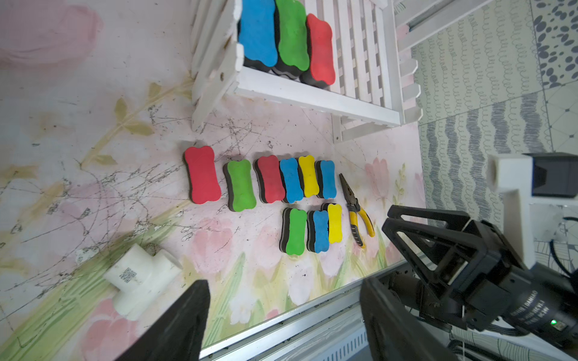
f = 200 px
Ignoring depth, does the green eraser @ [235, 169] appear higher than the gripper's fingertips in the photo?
Yep.
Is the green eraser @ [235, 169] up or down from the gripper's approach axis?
In the tool frame, the vertical direction toward the green eraser @ [235, 169] is down.
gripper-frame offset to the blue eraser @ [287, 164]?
The hand-frame displacement from the fingertips to the blue eraser @ [287, 164] is 5 mm right, 53 mm down and 257 mm forward.
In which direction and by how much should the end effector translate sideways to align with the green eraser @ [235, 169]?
72 mm left or so.
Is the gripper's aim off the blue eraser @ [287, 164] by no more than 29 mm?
nope
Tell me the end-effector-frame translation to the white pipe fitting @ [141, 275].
You'd move 150 mm left, 94 mm down and 82 mm forward.
